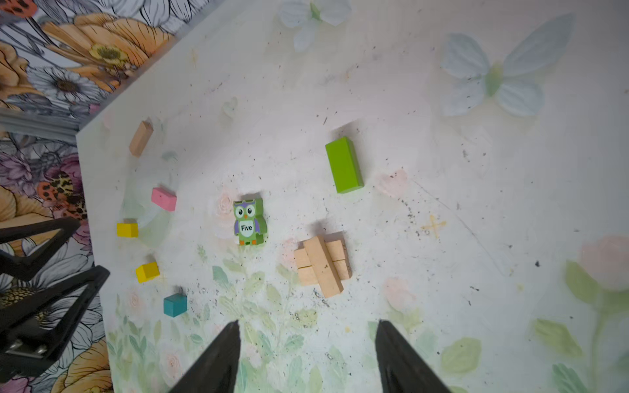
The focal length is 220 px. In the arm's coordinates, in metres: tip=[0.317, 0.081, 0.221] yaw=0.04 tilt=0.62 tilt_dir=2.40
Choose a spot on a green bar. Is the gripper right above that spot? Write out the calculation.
Green bar: pixel (341, 153)
Going straight down, the gripper lands at: (379, 243)
Offset right in the image ≈ -0.042 m
Offset up in the image ≈ 0.106 m
Image right, in the arm's axes = (cos(yaw), sin(yaw)) = (cos(0.04), sin(0.04)) = (0.999, 0.040)
Image up, in the arm's axes = (-sin(yaw), cos(yaw)) = (-0.040, 0.999)
Move = offset right × image right + offset up × image up = -0.042 × (0.999, 0.040) + 0.106 × (-0.040, 0.999) = (-0.046, 0.104) m
Goal = tip + move = (0.317, 0.081) + (-0.046, 0.104) = (0.271, 0.185) m
Length of the move = √((-0.046)² + 0.104²) = 0.114 m
Lined up (within 0.02 m)? 0.114 ≥ 0.02, so no
